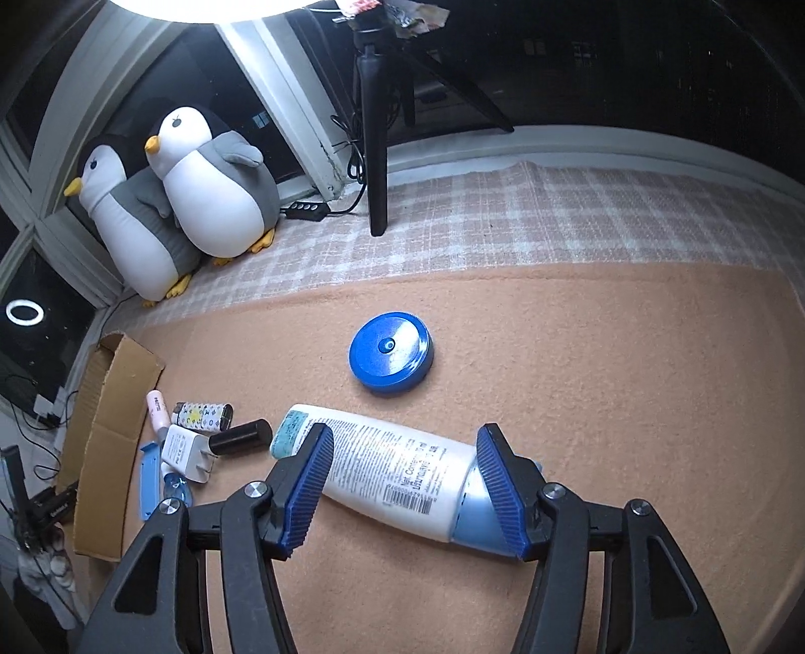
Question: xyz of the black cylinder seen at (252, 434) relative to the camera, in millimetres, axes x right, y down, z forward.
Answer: (-97, 55, 177)

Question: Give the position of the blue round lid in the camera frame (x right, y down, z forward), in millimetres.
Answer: (-7, -1, 178)

